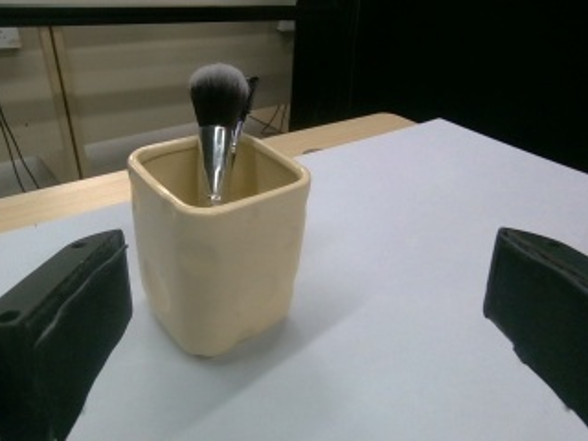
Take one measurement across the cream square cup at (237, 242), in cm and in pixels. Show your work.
True size ≈ 9.5 cm
Edge pixels: (138, 252), (301, 236)
Size in the image = √((301 − 138)² + (252 − 236)²) = 164 px
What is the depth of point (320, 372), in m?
0.240
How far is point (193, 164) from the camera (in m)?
0.248
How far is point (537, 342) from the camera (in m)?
0.079
